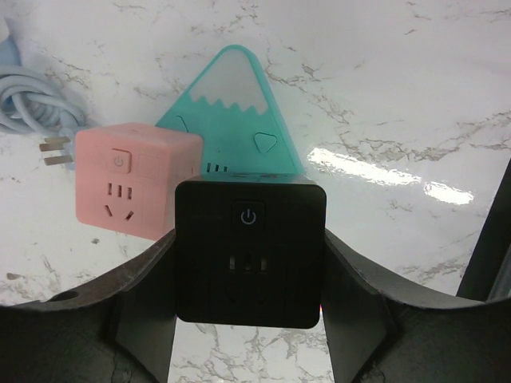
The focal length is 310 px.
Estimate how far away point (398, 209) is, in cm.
25.3
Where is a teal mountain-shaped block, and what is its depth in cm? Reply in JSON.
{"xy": [231, 104], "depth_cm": 21.7}
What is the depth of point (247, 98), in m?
0.214
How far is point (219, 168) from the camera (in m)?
0.230
